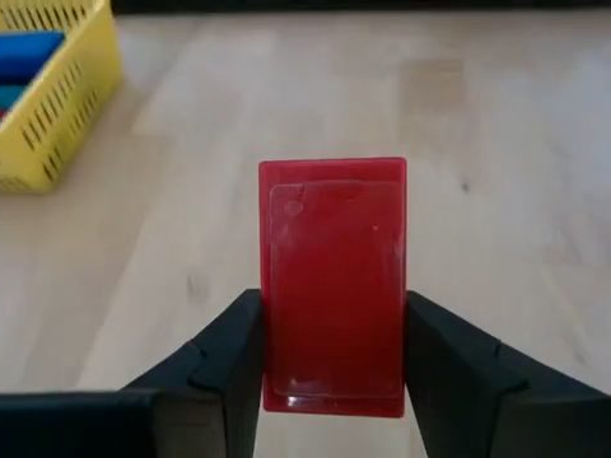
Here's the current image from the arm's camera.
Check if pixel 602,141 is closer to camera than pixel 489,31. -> yes
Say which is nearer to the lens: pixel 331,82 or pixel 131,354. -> pixel 131,354
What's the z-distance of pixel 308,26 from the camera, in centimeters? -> approximately 33.1 cm
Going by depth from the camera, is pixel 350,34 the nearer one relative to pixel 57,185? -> no
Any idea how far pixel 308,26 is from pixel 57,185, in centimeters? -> approximately 22.2 cm
